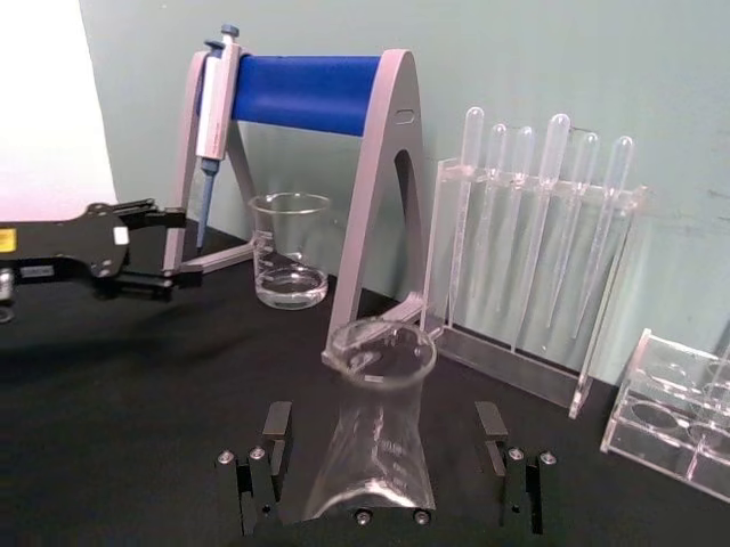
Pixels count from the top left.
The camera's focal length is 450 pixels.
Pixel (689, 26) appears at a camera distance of 30.9 cm.
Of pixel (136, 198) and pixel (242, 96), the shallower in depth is pixel (242, 96).
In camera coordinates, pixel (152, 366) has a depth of 41.4 cm.
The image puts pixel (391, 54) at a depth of 36.3 cm.
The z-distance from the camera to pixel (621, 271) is 38.1 cm.
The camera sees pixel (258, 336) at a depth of 46.5 cm.
